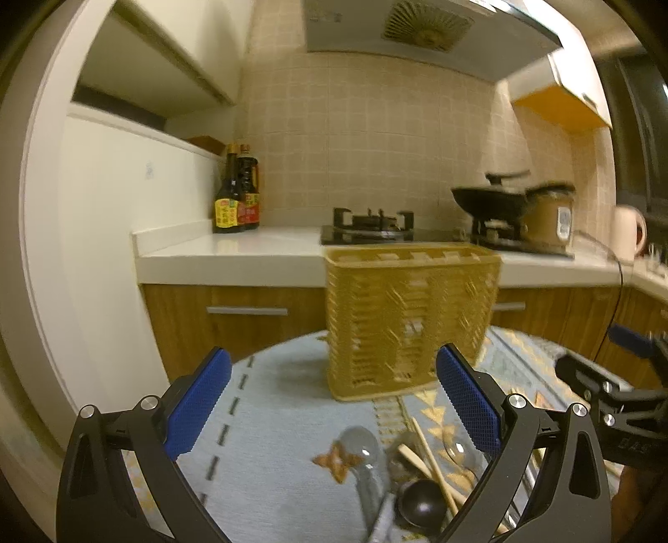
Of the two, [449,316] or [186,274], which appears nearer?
[449,316]

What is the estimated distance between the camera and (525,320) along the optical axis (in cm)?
44.7

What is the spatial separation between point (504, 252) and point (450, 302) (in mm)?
369

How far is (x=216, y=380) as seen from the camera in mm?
90

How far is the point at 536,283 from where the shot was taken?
406 millimetres

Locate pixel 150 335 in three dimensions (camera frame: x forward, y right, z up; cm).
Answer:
(40.5, -36.4, -11.6)

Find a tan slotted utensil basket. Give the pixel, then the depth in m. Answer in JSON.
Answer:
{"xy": [412, 316], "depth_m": 0.218}

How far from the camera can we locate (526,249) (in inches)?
20.07

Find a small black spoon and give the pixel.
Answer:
(420, 501)

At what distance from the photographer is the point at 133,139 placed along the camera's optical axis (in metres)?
0.306

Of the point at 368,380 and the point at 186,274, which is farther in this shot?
the point at 186,274

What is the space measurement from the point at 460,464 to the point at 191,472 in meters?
0.220

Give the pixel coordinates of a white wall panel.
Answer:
[95, 250]

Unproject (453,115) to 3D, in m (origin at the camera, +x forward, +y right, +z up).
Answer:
(0.831, 0.496, 0.676)

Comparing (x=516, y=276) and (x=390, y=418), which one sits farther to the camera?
(x=516, y=276)

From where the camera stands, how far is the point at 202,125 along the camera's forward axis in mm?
785

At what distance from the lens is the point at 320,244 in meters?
0.467

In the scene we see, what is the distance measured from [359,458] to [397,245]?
0.217 m

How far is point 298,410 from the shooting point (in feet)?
0.747

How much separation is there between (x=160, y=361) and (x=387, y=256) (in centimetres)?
49.4
